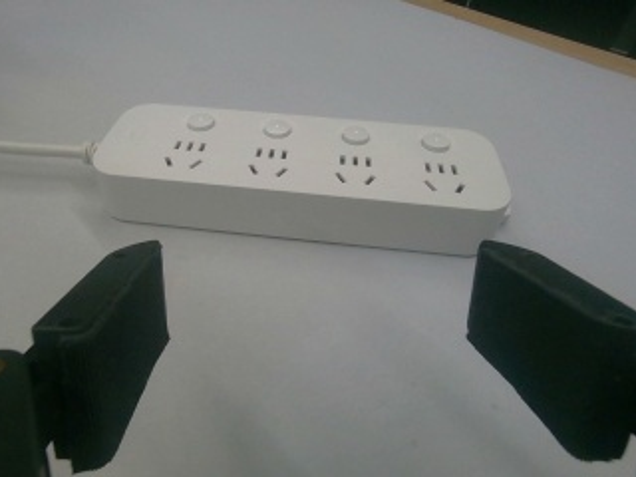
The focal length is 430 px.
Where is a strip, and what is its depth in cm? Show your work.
Location: (301, 179)
Opposite edges: (92, 158), (509, 196)
Apparent size = sqrt((509 - 92)^2 + (196 - 158)^2) = 419 px
Real size ≈ 20.0 cm
Distance = focal length * real size / apparent size = 430 * 20.0 / 419 = 20.5 cm
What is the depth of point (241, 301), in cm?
19.5
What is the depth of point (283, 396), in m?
0.165
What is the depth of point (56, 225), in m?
0.224
